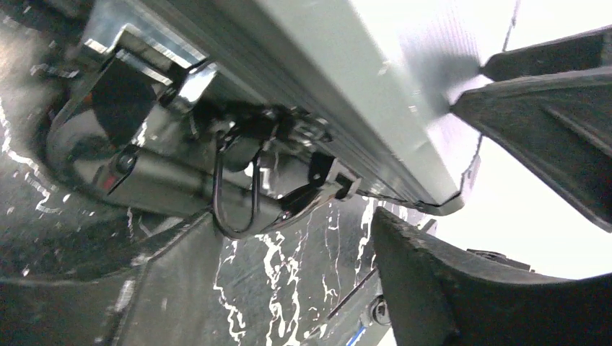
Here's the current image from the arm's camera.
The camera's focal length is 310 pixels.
**How far must I translate sideways so my jaws align with the shiny latch at [317, 193]? Give it in millimeters. Just the number. Count right as positive.**
12

**Give the along-axis distance from the fingertip plane to the shiny latch at [317, 193]. Give it in millimeters. Just the number.**
24

